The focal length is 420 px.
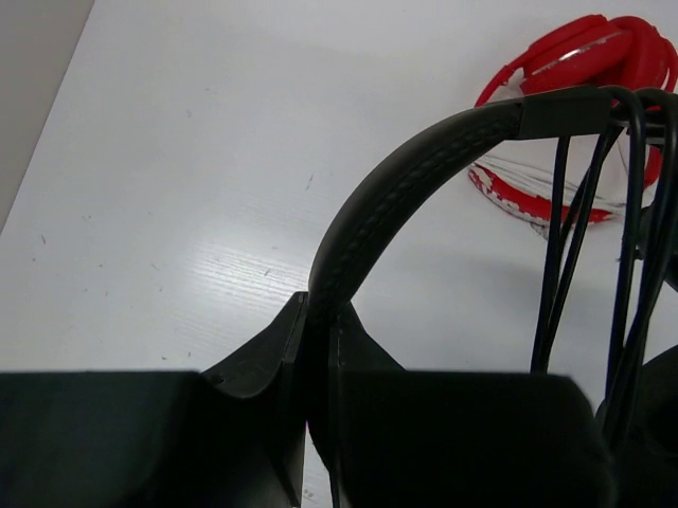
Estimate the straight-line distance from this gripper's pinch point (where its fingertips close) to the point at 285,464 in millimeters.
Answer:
83

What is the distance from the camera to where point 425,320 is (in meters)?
0.402

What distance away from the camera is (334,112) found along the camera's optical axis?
1.439ft

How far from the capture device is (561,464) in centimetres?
3.0

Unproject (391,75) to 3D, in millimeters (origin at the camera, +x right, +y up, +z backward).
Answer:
(56, 194, -441)

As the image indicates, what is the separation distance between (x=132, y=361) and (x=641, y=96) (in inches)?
17.26

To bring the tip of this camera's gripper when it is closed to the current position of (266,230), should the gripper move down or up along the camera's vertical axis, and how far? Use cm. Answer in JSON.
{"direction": "up", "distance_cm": 4.5}

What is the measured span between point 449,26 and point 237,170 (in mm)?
276

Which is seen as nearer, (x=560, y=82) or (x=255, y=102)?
(x=560, y=82)

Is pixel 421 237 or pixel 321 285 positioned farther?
pixel 421 237

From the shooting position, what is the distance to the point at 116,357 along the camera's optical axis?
411mm

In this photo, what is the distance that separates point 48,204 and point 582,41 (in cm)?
53.7

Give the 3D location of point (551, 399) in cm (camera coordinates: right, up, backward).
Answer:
(1.7, -1.1, -3.3)

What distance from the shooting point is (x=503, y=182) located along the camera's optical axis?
395 mm

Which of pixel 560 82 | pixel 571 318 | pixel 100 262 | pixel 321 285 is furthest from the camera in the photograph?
pixel 100 262

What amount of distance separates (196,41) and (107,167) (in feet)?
0.559

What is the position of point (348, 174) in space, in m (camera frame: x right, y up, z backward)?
(0.009, 0.086, -0.428)

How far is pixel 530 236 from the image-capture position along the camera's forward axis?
0.409m

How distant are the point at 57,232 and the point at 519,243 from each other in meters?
0.474

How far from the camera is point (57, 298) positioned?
42.2 cm

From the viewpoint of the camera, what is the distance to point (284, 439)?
0.222ft

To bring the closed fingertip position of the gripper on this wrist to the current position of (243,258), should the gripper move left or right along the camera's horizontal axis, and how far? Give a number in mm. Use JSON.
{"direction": "left", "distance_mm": 91}

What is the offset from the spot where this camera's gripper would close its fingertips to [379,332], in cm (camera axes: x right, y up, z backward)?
(4.5, -5.6, -25.3)

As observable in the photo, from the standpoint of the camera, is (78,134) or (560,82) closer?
(560,82)

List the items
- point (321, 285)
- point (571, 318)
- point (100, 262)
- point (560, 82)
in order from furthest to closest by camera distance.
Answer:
point (100, 262), point (571, 318), point (560, 82), point (321, 285)

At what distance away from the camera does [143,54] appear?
18.11 inches

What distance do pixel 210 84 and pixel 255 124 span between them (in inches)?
2.80
